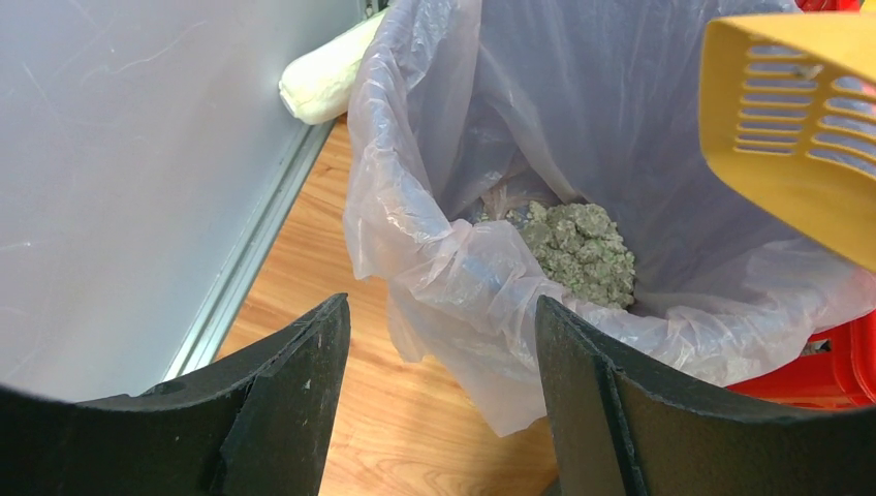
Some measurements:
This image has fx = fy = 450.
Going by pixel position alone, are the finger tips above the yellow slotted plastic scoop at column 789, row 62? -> no
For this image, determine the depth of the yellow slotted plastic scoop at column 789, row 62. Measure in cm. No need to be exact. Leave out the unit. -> 15
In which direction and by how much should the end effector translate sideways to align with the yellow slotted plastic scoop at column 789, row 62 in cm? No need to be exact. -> right 12
